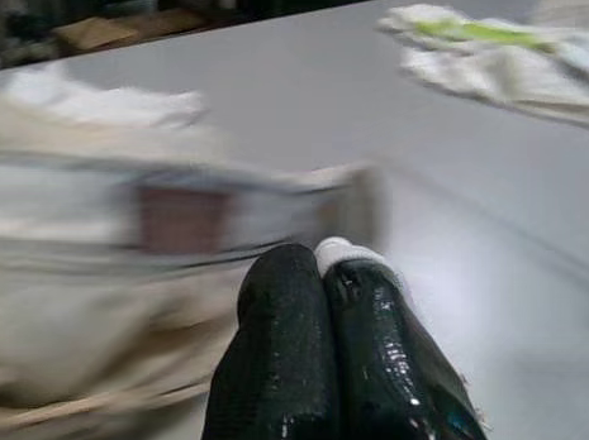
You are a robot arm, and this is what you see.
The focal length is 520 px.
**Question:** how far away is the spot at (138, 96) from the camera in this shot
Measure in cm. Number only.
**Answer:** 48.0

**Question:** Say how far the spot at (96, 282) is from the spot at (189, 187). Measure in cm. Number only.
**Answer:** 3.8

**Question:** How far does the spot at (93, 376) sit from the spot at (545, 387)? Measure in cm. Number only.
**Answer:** 18.9

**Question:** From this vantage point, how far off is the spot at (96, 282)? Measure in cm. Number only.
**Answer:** 14.0

